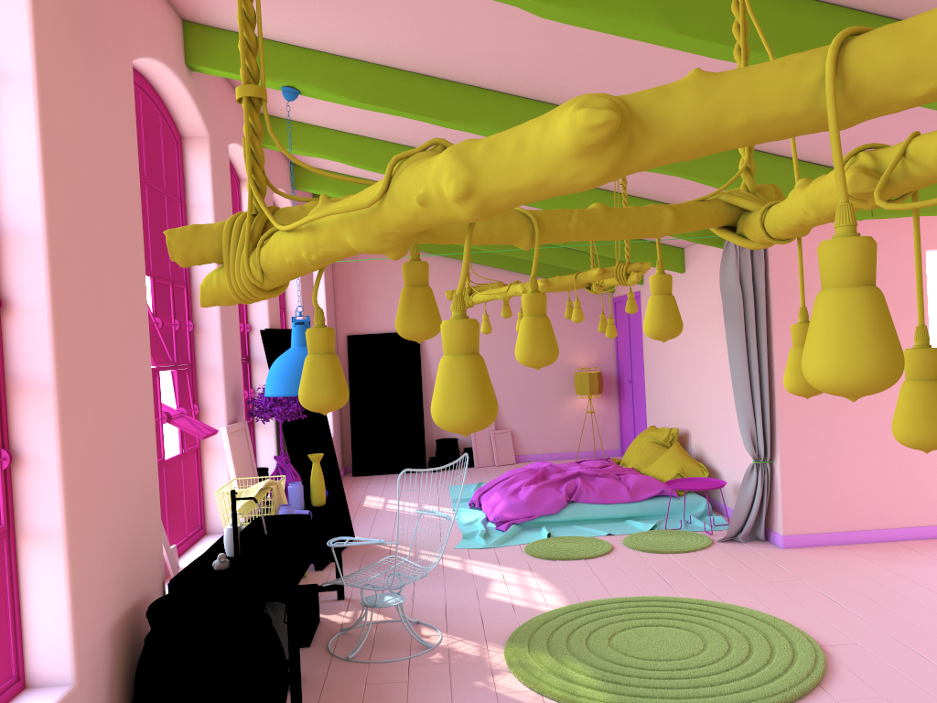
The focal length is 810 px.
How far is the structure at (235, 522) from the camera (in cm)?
463.7
